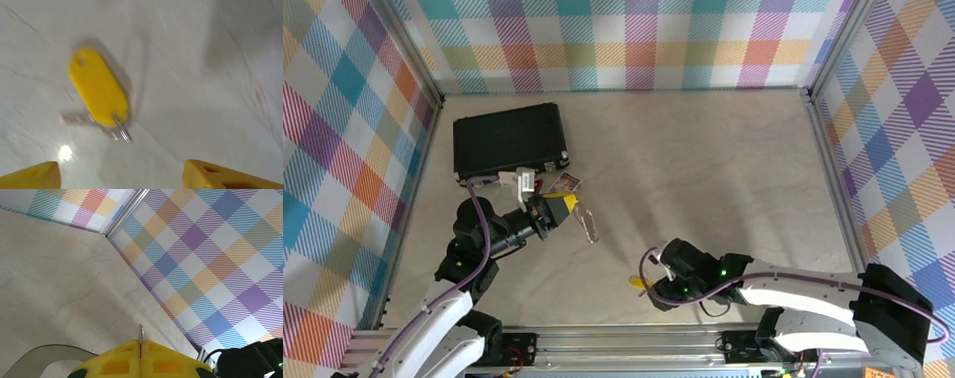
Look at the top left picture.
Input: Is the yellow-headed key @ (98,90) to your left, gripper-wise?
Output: yes
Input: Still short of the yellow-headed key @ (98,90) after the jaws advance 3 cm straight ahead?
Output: yes
